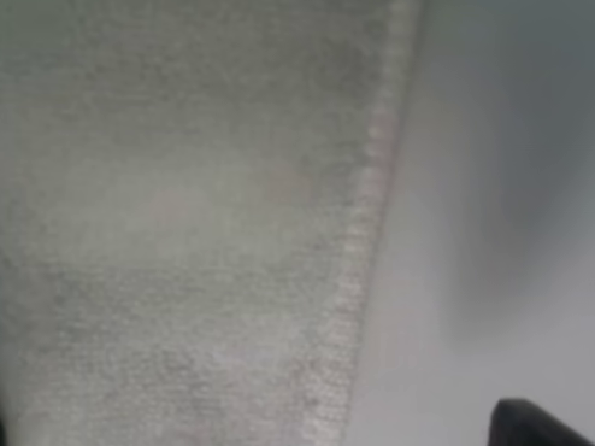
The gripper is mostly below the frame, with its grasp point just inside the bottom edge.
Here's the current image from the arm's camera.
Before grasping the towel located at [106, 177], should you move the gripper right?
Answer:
no
